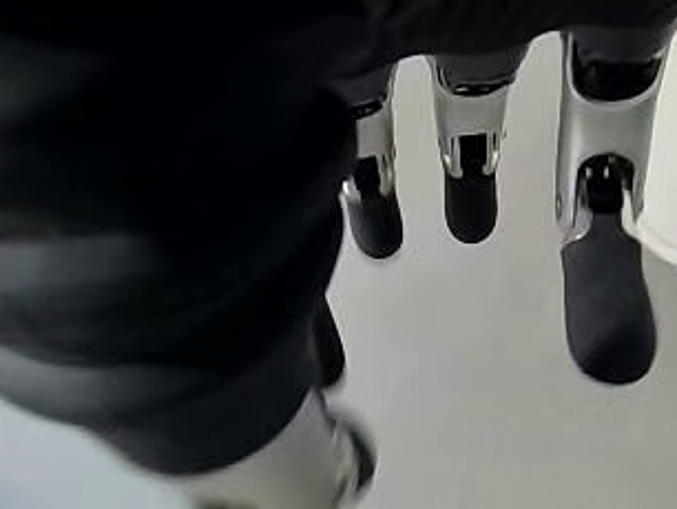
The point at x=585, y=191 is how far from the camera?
0.153 meters
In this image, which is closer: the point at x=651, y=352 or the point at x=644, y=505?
The point at x=651, y=352
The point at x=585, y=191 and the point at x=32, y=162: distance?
0.124 meters
